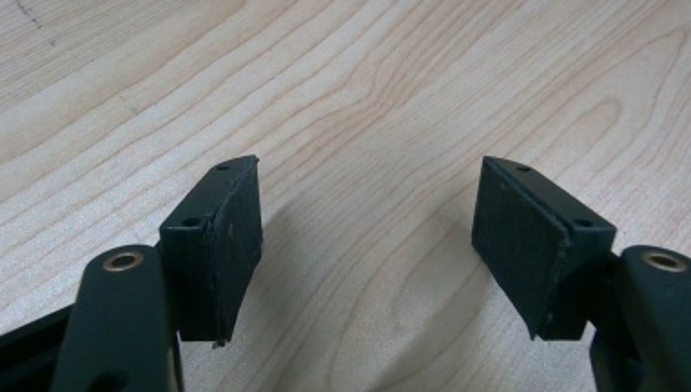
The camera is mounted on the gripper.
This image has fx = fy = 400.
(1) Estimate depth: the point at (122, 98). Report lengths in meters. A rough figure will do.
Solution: 0.13 m
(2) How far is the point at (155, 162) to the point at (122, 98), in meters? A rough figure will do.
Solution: 0.03 m
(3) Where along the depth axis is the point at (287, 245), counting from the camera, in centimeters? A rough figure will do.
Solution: 11 cm
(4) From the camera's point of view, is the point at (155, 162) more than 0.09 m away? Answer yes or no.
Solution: Yes
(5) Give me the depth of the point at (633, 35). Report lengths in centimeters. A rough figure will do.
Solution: 14 cm
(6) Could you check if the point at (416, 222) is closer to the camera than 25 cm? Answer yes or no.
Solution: Yes
